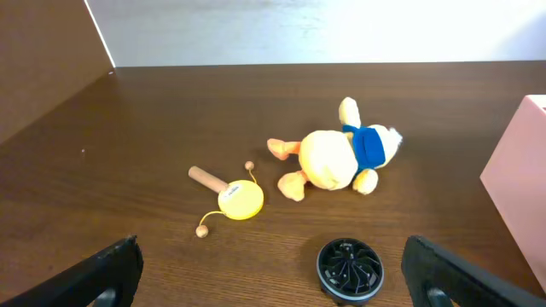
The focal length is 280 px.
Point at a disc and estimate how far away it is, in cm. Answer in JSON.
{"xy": [350, 269], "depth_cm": 21.7}
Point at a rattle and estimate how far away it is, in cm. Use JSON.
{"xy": [230, 197], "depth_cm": 30.4}
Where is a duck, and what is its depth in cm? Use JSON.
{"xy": [337, 158], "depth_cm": 28.2}
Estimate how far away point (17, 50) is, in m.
0.481
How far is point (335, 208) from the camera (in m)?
0.296
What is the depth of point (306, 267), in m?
0.248
